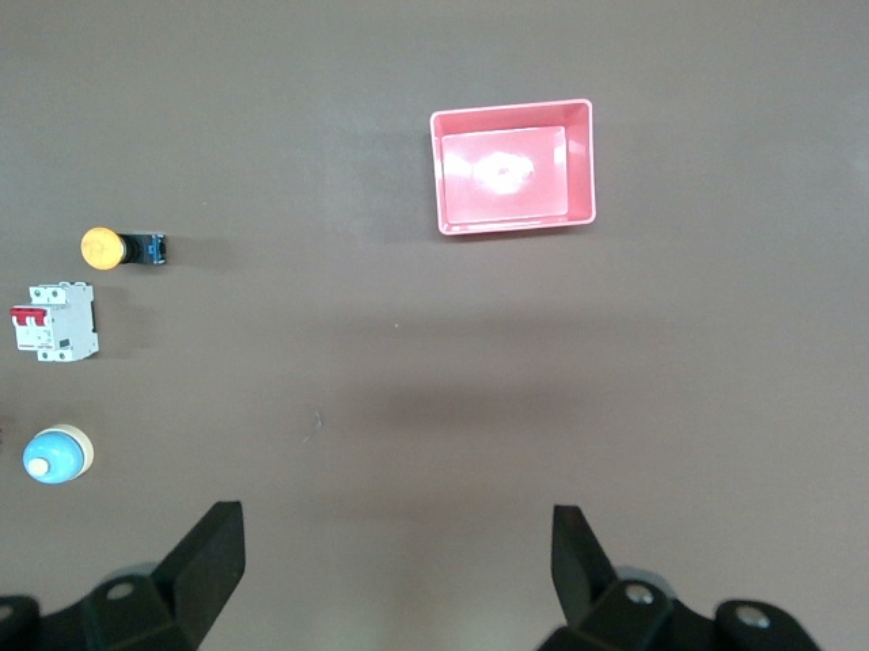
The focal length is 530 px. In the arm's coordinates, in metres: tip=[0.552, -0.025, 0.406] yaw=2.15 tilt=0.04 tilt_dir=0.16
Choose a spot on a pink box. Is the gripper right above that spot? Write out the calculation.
Pink box: at (513, 166)
Going straight down, the gripper lands at: (430, 324)
Error right in the image ≈ 0.087 m
Error up in the image ≈ 0.164 m
Image right, in the arm's axes = (cos(yaw), sin(yaw)) = (cos(2.15), sin(2.15)) = (-0.547, 0.837)
Image up, in the arm's axes = (-sin(yaw), cos(yaw)) = (-0.837, -0.547)
Move = error right × image right + error up × image up = 0.087 × (-0.547, 0.837) + 0.164 × (-0.837, -0.547) = (-0.185, -0.017) m
Target = tip + move = (0.552, -0.025) + (-0.185, -0.017) = (0.367, -0.042) m
Length of the move = √((-0.185)² + (-0.017)²) = 0.186 m
Lined up (within 0.02 m)? 0.186 ≥ 0.02, so no
